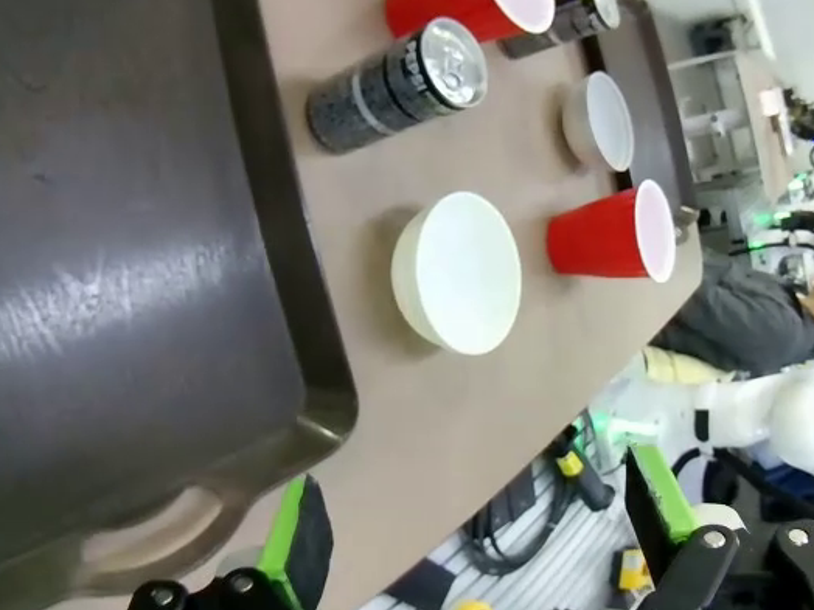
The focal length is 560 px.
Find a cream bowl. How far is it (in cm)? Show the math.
Pixel: (457, 272)
Edge pixels: (455, 193), (455, 351)
Apparent size = 351 - 193 = 158 px
True size ≈ 10.6 cm
Distance = focal length · true size / apparent size = 560 · 10.6 / 158 = 37.6 cm
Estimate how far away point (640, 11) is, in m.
0.889
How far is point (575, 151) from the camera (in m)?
0.597
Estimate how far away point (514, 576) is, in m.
0.694
